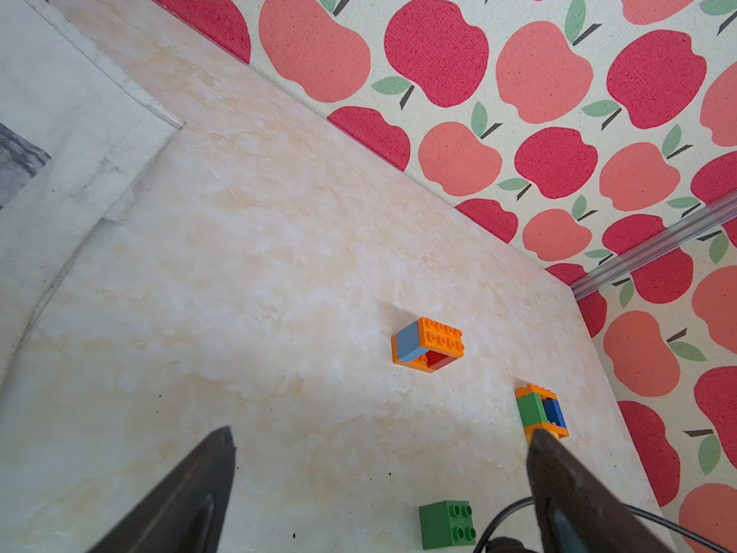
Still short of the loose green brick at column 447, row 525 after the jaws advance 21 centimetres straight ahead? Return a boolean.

False

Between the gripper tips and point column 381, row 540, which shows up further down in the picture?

Point column 381, row 540

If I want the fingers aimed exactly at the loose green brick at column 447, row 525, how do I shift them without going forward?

Right by 6.1 centimetres and down by 27.9 centimetres

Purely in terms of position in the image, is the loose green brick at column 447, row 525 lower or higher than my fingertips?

Lower

